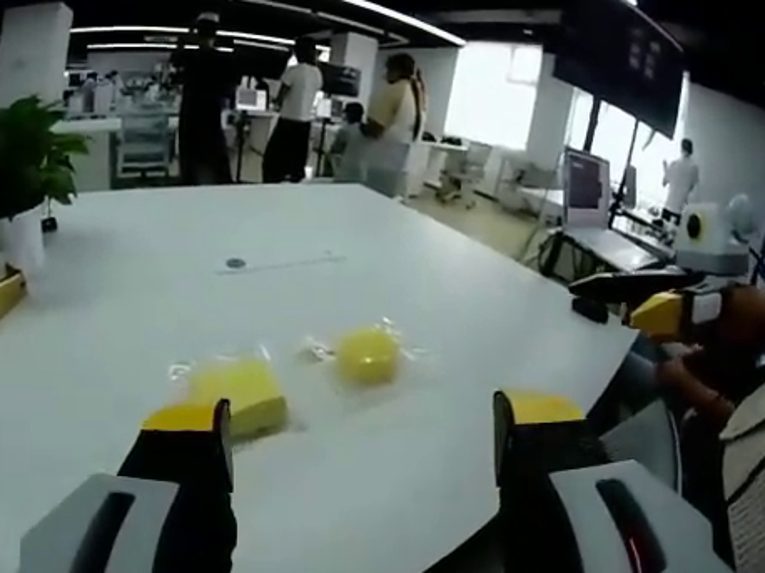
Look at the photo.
object width the round block at pixel (368, 354) (centimetres):
9
the white table at pixel (70, 336) distance from the square block at pixel (239, 388) (centimetres):
29
nearer item, the round block at pixel (368, 354) vs the square block at pixel (239, 388):
square block
